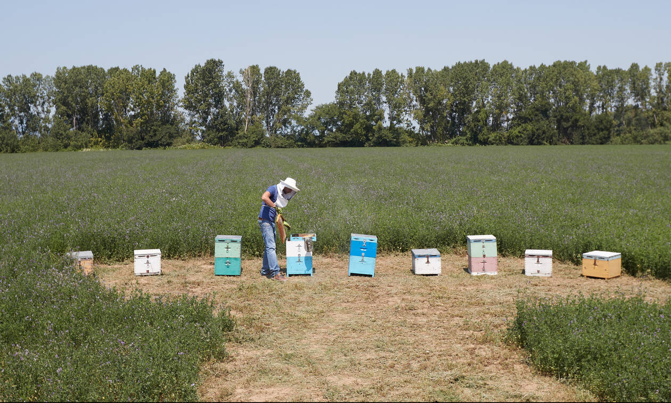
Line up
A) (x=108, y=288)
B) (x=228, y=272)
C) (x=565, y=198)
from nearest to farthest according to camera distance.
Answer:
(x=108, y=288) < (x=228, y=272) < (x=565, y=198)

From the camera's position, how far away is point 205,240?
1374 centimetres

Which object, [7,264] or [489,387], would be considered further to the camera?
[7,264]

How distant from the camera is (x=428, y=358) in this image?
7.12 meters

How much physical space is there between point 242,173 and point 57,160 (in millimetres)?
28932

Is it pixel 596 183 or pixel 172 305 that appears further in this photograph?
pixel 596 183

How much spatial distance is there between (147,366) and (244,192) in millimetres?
15333

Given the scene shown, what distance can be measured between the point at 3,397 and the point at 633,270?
11.8 meters

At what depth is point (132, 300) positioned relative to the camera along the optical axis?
846 centimetres

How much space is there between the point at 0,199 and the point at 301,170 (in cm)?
1774

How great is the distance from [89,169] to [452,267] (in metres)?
31.9

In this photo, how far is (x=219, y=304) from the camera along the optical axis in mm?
9711

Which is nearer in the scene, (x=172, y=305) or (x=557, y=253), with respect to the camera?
(x=172, y=305)

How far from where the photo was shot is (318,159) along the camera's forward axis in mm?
48375

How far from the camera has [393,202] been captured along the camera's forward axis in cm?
1806

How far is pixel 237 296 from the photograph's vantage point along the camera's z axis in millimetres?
10227

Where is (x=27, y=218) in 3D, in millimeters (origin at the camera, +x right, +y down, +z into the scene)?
(-8967, 497, 15227)

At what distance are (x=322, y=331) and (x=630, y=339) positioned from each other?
427 cm

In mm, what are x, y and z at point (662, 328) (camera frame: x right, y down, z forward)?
(4311, 1677, 6879)

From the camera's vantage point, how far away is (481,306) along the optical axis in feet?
31.0

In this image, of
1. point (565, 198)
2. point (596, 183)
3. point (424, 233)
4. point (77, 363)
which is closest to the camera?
point (77, 363)

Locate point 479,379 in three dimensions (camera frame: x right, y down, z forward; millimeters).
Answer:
(1788, 2207, 6480)

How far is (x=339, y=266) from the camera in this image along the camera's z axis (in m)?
12.6
